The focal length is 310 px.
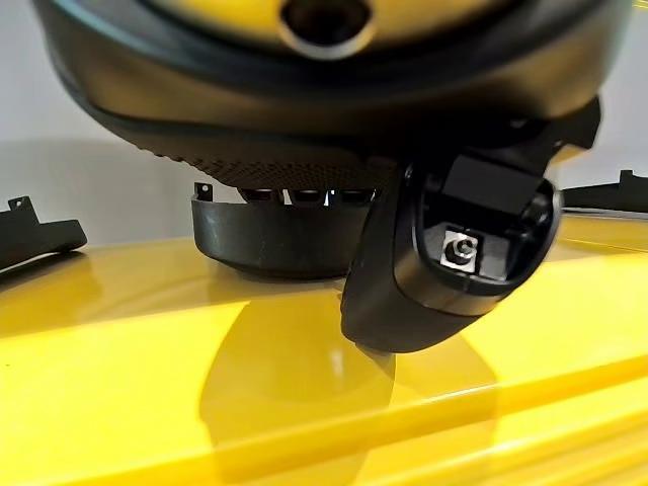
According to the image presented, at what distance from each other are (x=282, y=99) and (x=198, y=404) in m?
0.10

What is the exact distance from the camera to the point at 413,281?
0.06 meters

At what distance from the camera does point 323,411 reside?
92 mm

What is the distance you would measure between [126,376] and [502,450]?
0.13 m

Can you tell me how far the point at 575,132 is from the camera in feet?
0.20

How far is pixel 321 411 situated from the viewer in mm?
93

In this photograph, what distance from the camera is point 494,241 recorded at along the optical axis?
61 millimetres

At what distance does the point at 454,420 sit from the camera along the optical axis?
0.09 meters

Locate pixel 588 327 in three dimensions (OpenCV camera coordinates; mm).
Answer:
(110, 30, 134)

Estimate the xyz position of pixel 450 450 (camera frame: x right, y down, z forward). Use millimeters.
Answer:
(33, 55, 89)

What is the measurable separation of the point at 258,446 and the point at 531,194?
92 mm

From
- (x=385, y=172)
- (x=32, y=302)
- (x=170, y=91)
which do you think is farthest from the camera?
(x=32, y=302)

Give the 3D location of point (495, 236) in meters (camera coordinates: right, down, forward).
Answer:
(0.032, -0.005, 0.061)

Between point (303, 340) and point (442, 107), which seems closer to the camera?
point (442, 107)

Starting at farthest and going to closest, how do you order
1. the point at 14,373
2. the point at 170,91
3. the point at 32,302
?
1. the point at 32,302
2. the point at 14,373
3. the point at 170,91

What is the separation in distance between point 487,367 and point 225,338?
0.11 metres

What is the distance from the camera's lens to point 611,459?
94mm

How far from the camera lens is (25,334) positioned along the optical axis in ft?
0.48

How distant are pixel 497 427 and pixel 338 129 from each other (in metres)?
0.10

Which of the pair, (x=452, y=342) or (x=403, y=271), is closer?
(x=403, y=271)

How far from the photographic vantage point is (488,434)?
0.09m

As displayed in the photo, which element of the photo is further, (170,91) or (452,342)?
(452,342)

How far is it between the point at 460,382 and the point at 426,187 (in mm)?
73
